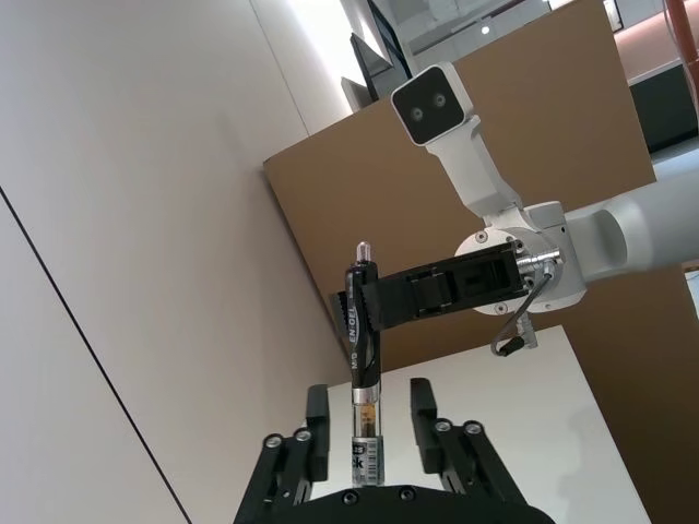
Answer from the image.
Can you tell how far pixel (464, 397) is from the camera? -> Approximately 711mm.
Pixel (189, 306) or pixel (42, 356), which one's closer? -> Pixel (42, 356), by the look of it.
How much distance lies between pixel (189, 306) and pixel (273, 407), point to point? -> Straight line: 240mm.
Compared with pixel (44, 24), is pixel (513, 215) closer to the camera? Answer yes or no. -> Yes
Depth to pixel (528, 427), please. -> About 584mm.
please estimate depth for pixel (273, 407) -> About 755mm from the camera.
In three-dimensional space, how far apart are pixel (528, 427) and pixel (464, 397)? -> 139mm or so.
